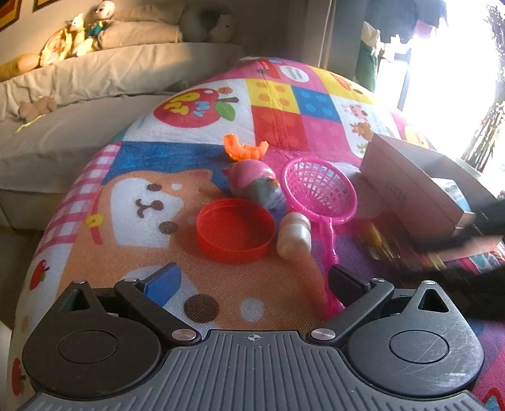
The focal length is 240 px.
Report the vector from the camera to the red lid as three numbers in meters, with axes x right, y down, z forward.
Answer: (-0.015, 0.016, 0.196)
